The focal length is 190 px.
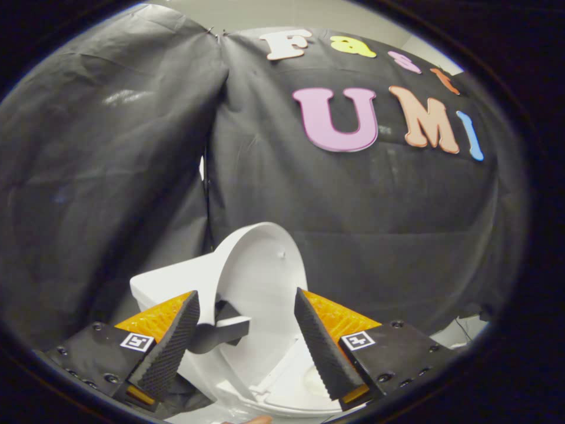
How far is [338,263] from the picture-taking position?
64.0 centimetres

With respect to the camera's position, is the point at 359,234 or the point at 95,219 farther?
the point at 359,234

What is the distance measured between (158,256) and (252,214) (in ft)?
1.123

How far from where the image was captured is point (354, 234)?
628 mm

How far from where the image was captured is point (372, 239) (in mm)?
620

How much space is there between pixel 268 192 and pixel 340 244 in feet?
1.043

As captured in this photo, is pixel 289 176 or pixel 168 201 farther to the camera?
pixel 289 176

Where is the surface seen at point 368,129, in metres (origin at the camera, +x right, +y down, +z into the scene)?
(0.315, -0.331, 0.579)

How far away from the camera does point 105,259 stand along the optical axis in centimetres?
26.2

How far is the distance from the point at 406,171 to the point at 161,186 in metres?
0.784

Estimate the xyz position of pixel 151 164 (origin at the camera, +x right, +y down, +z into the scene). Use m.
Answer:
(-0.306, -0.138, 0.370)

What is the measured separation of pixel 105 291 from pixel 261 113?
0.798 meters

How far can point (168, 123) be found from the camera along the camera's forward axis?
0.399 m

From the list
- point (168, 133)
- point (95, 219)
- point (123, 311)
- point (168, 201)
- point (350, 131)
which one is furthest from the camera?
point (350, 131)

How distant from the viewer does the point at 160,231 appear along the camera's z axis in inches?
17.35

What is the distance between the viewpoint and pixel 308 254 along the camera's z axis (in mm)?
649

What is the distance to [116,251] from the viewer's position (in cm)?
29.6

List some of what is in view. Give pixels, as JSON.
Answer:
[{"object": "white tank", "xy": [177, 280]}]
